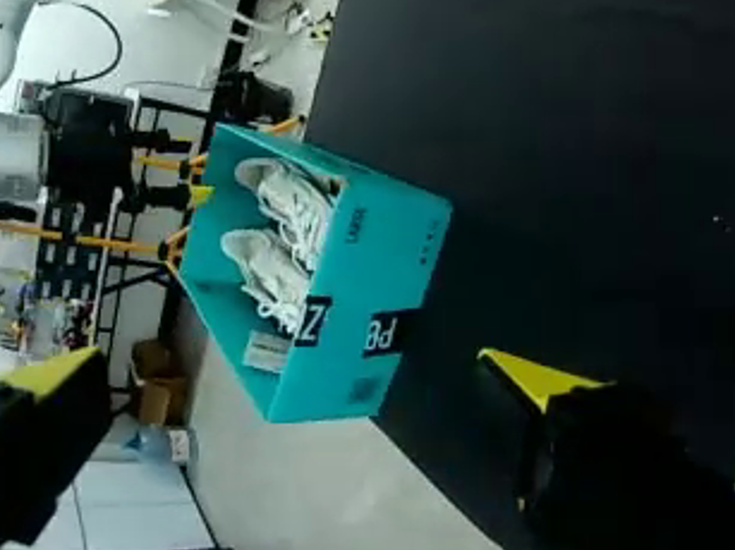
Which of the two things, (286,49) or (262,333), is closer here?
(262,333)

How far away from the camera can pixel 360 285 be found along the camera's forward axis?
525 millimetres

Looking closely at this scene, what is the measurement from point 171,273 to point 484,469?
3182 mm

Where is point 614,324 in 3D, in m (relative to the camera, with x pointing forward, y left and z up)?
(0.403, -0.215, -0.050)

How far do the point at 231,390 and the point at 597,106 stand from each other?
2638mm

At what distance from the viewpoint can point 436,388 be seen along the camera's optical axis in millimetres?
564

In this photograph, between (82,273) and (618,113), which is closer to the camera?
(618,113)

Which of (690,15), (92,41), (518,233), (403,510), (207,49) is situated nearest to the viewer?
(690,15)

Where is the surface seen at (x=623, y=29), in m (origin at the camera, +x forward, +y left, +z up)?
(0.388, -0.251, 0.211)

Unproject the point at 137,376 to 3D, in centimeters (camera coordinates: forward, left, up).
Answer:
(319.5, 154.5, -75.7)

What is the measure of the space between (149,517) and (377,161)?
298.7 cm

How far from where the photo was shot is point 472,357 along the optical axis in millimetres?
527

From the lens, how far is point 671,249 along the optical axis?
36.3 centimetres

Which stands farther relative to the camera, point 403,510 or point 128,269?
point 128,269

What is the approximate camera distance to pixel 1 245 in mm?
2288

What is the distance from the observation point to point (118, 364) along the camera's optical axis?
3.46 metres

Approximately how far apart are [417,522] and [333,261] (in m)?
1.39

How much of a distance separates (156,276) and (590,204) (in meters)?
3.20

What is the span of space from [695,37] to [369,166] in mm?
460

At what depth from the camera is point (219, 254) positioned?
0.85 metres

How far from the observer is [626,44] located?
0.39m

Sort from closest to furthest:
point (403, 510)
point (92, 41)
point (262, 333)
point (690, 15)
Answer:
point (690, 15) < point (262, 333) < point (403, 510) < point (92, 41)

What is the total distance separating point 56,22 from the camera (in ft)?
7.56
